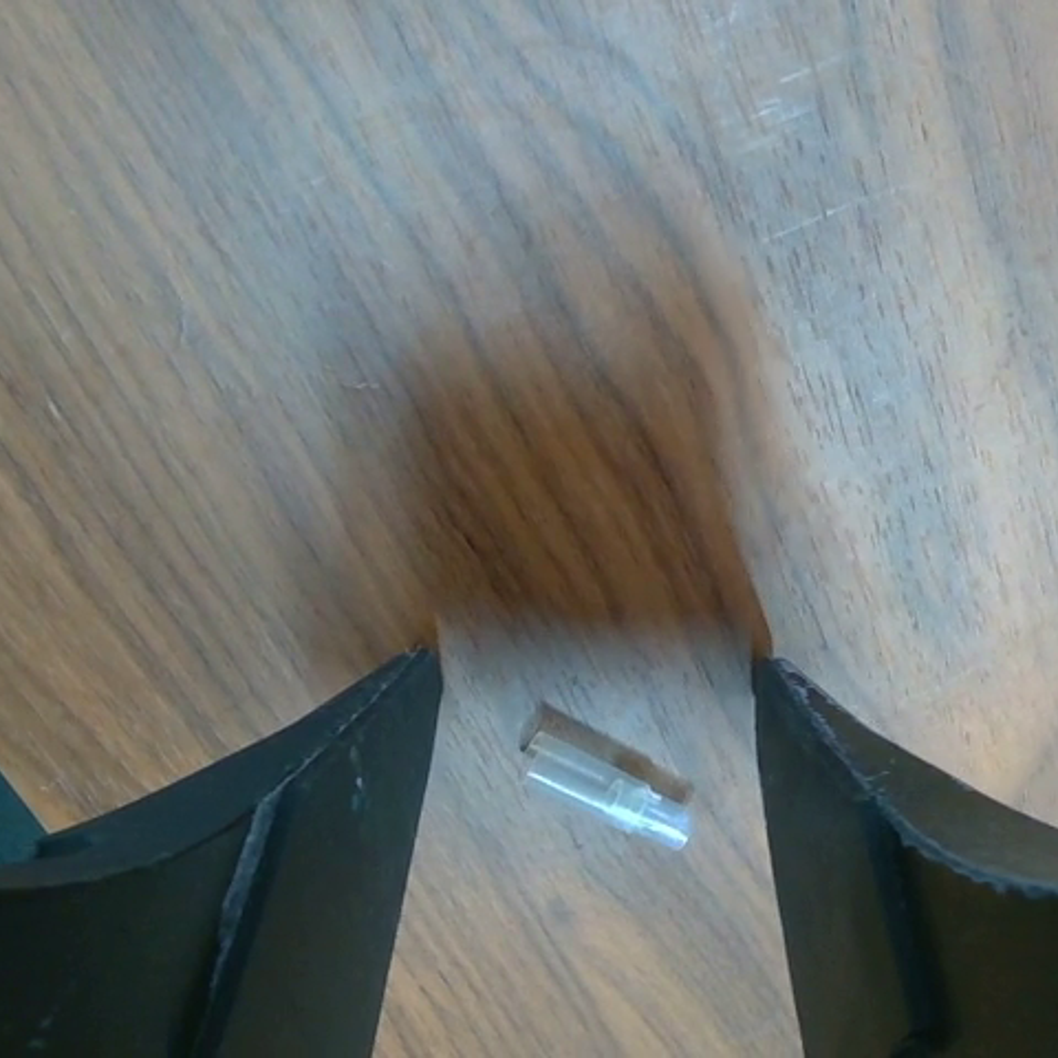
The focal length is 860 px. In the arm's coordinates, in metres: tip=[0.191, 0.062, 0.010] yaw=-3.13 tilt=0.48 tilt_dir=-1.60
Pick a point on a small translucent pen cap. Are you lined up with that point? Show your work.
Small translucent pen cap: pixel (565, 770)
Where the gripper would land: (593, 664)
Error right in the image ≈ -0.006 m
Error up in the image ≈ -0.022 m
Image right, in the arm's axes = (cos(yaw), sin(yaw)) = (cos(-3.13), sin(-3.13)) = (-1.000, -0.012)
Image up, in the arm's axes = (-sin(yaw), cos(yaw)) = (0.012, -1.000)
Move = error right × image right + error up × image up = -0.006 × (-1.000, -0.012) + (-0.022) × (0.012, -1.000) = (0.006, 0.022) m
Goal = tip + move = (0.191, 0.062) + (0.006, 0.022) = (0.197, 0.084) m
Length of the move = √(0.006² + 0.022²) = 0.023 m
Lined up (within 0.02 m)? 0.023 ≥ 0.02, so no
